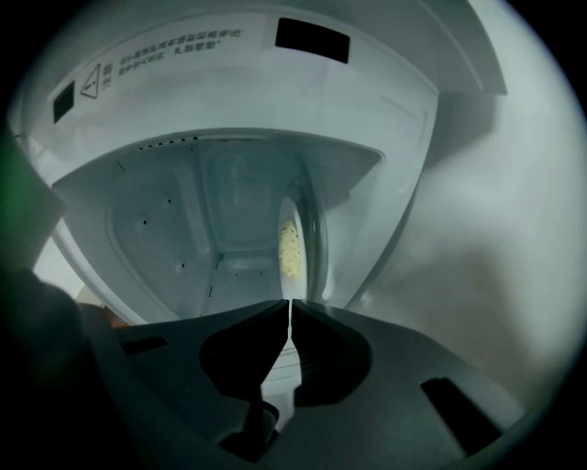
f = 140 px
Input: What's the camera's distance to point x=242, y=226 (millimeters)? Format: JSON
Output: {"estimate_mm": 348}
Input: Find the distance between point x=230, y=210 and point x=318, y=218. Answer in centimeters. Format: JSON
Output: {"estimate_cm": 26.3}
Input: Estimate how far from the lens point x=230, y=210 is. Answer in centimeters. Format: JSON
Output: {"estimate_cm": 31.5}
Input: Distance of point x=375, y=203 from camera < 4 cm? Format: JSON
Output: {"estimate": false}
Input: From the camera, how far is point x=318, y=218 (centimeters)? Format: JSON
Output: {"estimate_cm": 12.4}
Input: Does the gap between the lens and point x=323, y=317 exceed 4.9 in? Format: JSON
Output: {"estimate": false}
